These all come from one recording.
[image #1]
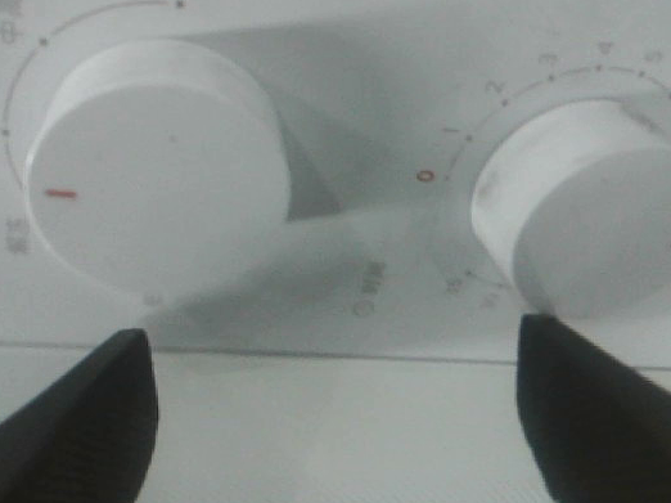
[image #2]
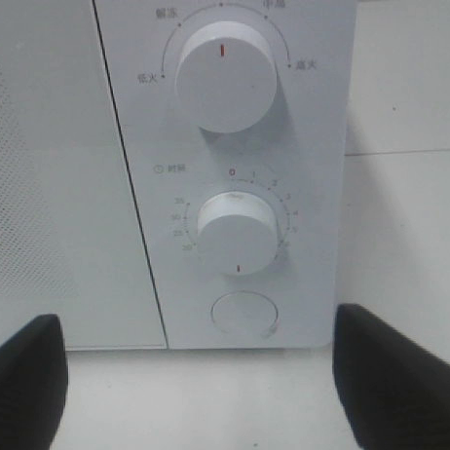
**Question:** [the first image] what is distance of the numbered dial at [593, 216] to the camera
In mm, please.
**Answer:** 109 millimetres.

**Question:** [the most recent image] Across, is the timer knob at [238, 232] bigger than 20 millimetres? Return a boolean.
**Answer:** True

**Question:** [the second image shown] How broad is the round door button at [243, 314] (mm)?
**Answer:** 35 millimetres.

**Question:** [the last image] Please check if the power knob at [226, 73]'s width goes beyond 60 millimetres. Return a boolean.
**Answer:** False

